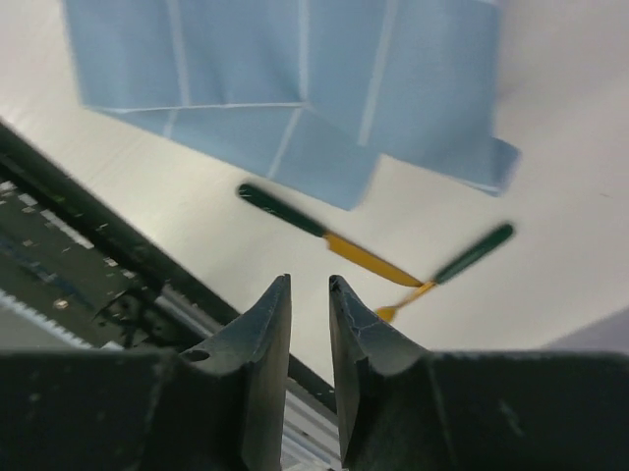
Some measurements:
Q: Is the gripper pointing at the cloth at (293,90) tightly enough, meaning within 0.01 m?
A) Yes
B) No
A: B
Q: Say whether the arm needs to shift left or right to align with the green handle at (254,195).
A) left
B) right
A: A
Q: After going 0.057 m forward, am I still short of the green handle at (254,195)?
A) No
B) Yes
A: B
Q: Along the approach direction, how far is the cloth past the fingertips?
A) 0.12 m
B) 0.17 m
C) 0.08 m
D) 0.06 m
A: B
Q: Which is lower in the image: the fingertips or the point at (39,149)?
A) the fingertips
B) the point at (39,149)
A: A
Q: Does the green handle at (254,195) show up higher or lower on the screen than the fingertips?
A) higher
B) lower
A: A
